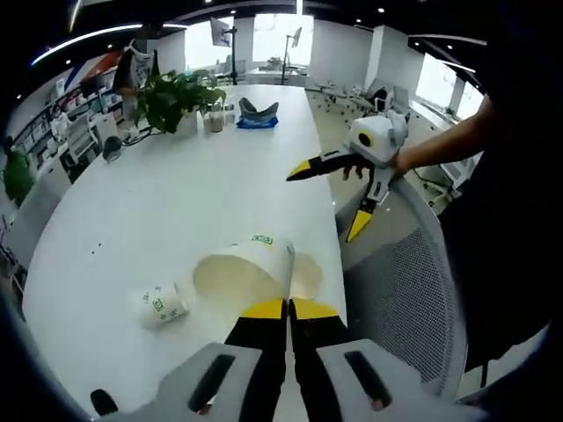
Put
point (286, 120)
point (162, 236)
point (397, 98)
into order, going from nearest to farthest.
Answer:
point (162, 236) < point (286, 120) < point (397, 98)

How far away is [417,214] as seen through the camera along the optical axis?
0.26 meters

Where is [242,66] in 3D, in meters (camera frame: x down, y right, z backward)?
(-3.428, -1.031, -3.363)

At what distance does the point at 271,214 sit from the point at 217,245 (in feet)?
0.44

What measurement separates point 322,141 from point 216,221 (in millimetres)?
2286

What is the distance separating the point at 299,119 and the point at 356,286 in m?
0.80

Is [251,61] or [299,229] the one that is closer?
[299,229]

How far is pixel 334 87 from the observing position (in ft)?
12.48

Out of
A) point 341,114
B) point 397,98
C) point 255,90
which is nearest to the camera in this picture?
point 255,90

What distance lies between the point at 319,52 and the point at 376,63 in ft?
4.67

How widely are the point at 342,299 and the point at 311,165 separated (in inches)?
9.43

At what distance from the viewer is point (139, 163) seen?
0.54 m

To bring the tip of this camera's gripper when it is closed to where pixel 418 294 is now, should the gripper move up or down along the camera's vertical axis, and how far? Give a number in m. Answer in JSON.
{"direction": "down", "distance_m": 0.081}

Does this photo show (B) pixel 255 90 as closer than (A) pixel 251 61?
Yes

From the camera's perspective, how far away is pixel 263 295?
0.12 meters

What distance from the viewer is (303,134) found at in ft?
2.33

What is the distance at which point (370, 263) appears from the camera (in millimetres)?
320

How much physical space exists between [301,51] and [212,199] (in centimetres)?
496.2

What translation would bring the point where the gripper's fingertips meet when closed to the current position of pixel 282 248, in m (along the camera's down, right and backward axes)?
(-0.018, 0.000, -0.032)

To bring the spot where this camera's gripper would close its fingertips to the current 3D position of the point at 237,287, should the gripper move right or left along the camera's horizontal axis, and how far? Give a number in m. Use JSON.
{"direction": "left", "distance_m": 0.031}

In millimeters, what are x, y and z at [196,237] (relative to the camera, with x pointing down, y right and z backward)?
(56, -185, -354)

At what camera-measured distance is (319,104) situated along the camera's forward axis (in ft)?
12.02

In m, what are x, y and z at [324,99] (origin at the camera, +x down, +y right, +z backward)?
(-2.632, 0.911, -3.799)

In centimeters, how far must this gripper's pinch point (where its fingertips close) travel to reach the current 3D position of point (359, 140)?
23.1

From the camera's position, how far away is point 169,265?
0.30m

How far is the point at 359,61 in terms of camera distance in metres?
3.33

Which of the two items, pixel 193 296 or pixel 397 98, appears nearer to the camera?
pixel 193 296
